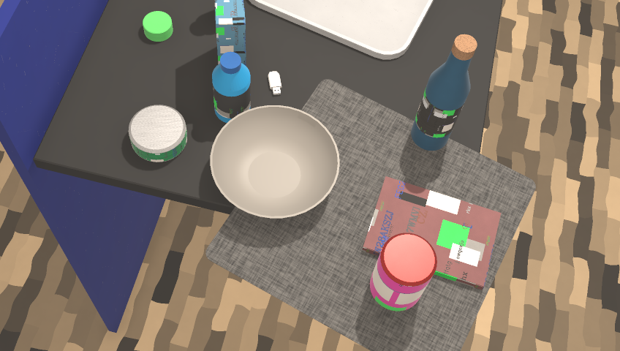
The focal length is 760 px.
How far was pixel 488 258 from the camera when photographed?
1096 mm

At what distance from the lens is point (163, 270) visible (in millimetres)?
1994

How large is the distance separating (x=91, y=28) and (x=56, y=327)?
0.932m

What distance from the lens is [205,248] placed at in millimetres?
2030

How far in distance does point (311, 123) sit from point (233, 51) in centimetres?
15.8

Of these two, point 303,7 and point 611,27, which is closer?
point 303,7

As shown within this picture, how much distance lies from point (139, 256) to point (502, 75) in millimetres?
1228

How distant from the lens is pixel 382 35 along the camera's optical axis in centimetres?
128.6

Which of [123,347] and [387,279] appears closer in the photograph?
[387,279]

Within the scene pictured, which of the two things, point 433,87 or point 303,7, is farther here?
point 303,7

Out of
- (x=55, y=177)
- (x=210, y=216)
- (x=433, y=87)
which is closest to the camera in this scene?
(x=433, y=87)

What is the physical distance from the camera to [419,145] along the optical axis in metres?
1.187

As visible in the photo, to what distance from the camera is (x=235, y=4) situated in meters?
1.082

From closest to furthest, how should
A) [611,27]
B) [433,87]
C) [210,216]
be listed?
[433,87] < [210,216] < [611,27]

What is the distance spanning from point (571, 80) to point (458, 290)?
1499 mm

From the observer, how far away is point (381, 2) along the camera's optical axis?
132.0 cm

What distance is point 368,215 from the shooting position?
1129 mm

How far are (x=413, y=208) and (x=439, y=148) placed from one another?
11.9cm

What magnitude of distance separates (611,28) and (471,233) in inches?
65.43

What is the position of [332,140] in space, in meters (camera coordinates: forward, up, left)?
(1.128, 0.051, -0.033)

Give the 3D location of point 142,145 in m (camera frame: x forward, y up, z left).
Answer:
(1.120, 0.045, 0.246)

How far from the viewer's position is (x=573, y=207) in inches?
85.17

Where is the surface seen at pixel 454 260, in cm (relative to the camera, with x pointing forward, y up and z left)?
(109.1, -12.2, -20.7)
